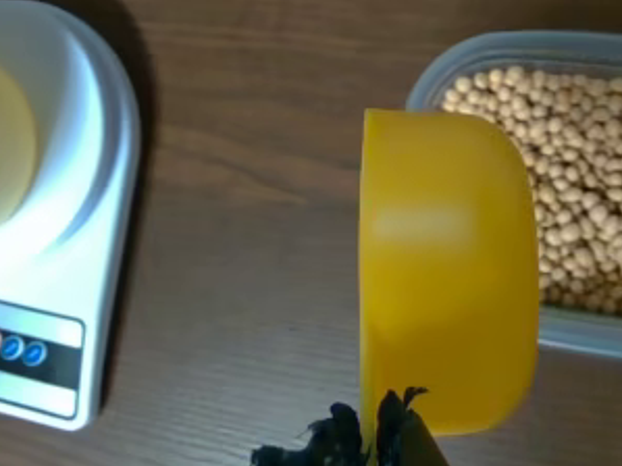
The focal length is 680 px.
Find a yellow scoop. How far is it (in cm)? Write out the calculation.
Position in the image: (450, 290)
Opposite edges: (449, 115), (449, 433)
Size in pixels = 433 - 115 = 318 px
Actual size ~ 5.5 cm
Distance from the camera = focal length * actual size / size in pixels = 680 * 5.5 / 318 = 11.8 cm
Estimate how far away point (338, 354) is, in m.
0.344
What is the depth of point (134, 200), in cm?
36.9
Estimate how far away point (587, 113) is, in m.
0.276
